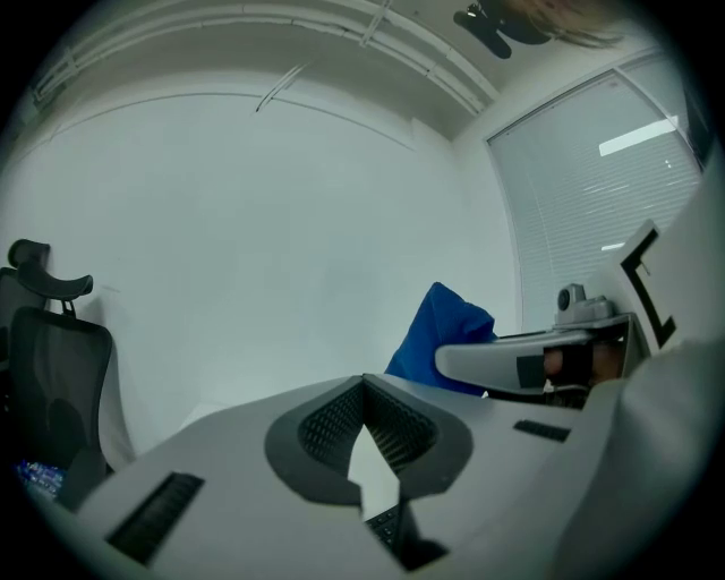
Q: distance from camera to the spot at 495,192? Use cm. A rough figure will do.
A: 79
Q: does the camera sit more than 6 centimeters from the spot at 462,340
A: yes
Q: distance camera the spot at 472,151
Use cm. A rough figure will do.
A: 92
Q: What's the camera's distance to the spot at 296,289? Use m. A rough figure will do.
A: 0.54
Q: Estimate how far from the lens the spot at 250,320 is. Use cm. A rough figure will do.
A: 48
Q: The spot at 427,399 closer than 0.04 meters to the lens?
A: no
